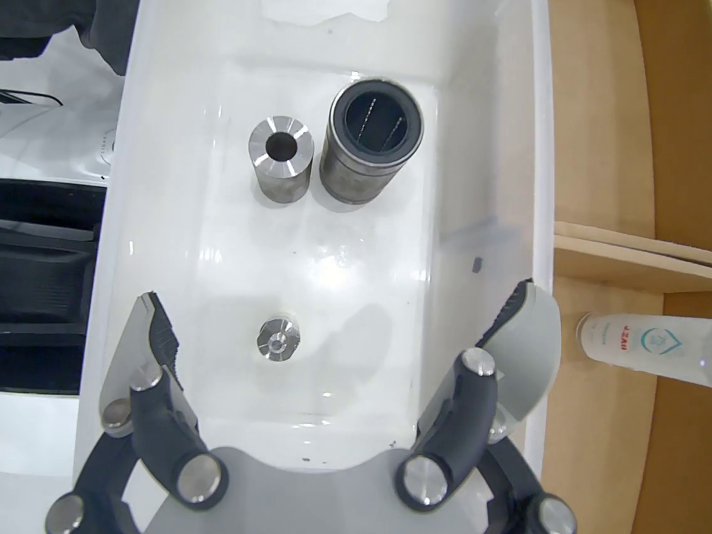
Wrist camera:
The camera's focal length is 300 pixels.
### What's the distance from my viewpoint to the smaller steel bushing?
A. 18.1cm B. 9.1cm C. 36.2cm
A. 18.1cm

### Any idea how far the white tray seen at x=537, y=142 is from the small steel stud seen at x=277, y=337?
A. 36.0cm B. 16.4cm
B. 16.4cm

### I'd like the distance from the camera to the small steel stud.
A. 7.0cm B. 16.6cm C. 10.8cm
B. 16.6cm

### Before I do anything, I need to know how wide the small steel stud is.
2.3cm

